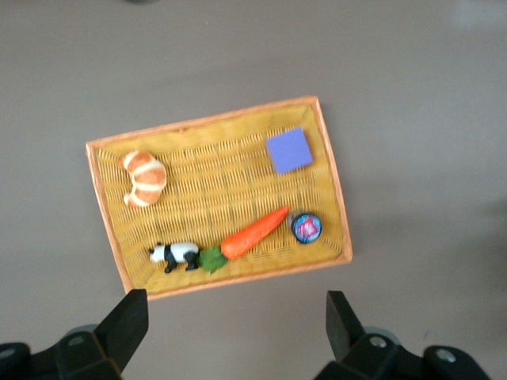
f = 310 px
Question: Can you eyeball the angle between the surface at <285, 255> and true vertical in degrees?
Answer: 44

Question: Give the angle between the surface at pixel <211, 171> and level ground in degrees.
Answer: 0

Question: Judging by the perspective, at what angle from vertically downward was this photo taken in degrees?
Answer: 3

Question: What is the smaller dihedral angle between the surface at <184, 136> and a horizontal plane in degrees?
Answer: 65

